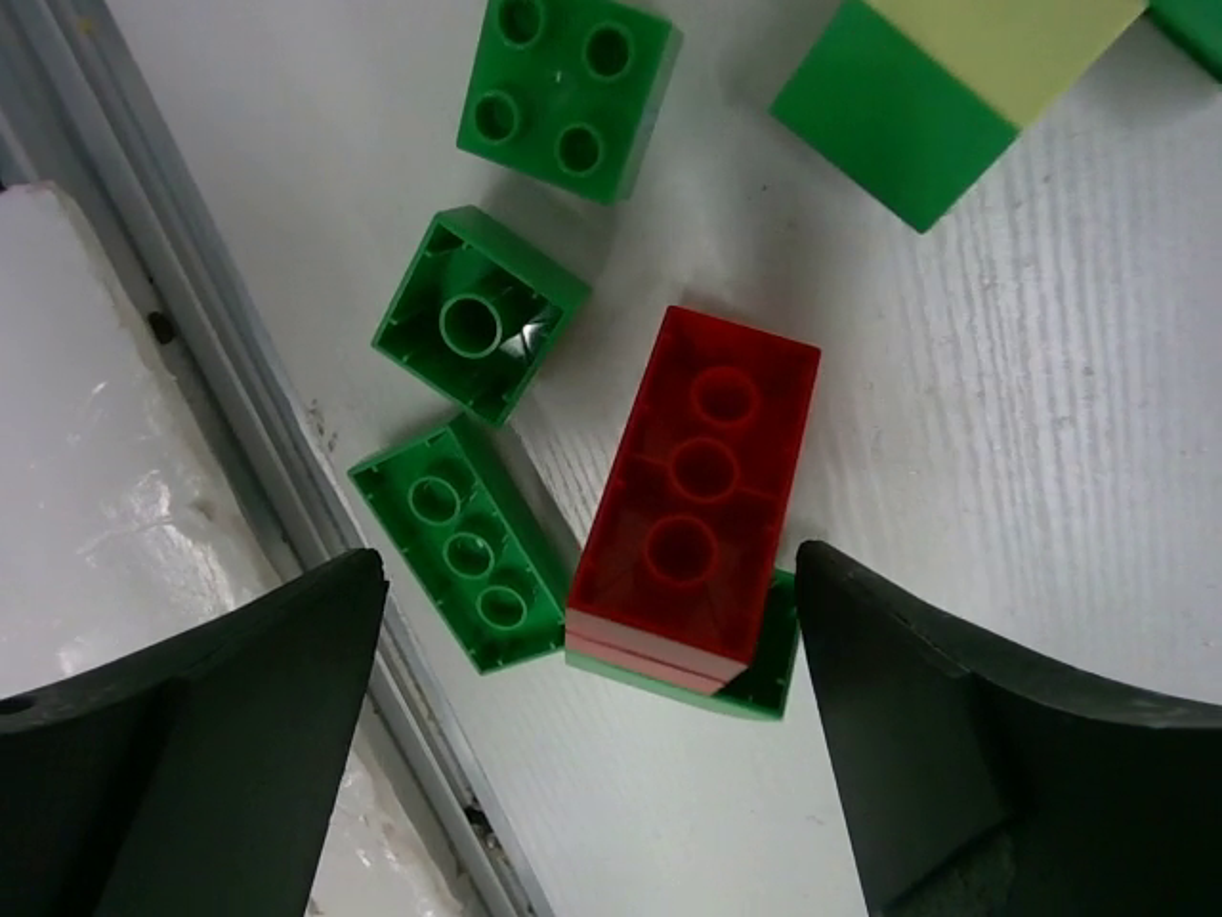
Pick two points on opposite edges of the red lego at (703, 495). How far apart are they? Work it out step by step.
Physical size ≈ 3.1 cm
Edges: (611, 468), (782, 519)
Size in pixels = √((782 - 611)² + (519 - 468)²) = 178 px
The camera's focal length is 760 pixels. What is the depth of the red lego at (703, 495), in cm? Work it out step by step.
Depth = focal length × physical size / size in pixels = 760 × 3.1 / 178 = 13.2 cm
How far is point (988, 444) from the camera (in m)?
0.16
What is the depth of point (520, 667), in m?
0.21
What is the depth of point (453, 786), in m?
0.24
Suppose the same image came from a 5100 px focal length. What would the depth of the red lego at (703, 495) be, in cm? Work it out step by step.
Depth = focal length × physical size / size in pixels = 5100 × 3.1 / 178 = 88.8 cm
